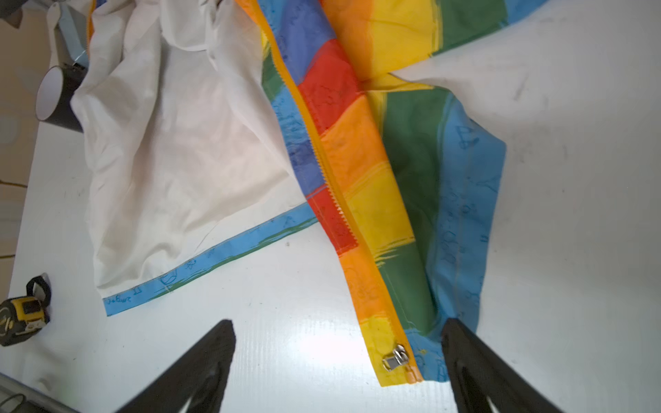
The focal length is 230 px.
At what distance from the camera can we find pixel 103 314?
0.33 meters

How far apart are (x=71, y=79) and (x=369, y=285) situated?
0.53 meters

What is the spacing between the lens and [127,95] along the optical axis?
303 millimetres

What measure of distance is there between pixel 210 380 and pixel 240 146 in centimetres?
23.7

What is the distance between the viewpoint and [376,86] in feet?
0.71

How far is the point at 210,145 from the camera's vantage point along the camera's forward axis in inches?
11.39

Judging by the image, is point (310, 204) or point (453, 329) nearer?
point (453, 329)

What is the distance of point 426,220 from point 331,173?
0.286ft

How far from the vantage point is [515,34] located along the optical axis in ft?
0.61

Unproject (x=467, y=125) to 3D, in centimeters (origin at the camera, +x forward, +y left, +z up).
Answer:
(16.4, -9.1, 5.0)

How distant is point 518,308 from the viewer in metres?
0.17

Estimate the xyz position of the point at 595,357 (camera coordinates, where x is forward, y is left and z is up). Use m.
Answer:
(0.148, -0.164, -0.094)

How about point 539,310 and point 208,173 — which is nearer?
point 539,310

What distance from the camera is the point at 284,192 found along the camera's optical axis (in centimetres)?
24.4

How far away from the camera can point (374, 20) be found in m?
0.22

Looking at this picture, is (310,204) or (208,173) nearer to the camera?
(310,204)

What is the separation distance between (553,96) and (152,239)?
44.5 centimetres

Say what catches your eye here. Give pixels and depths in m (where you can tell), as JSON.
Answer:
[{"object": "orange zipper", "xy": [322, 157], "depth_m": 0.207}, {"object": "tape measure", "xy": [21, 314]}]
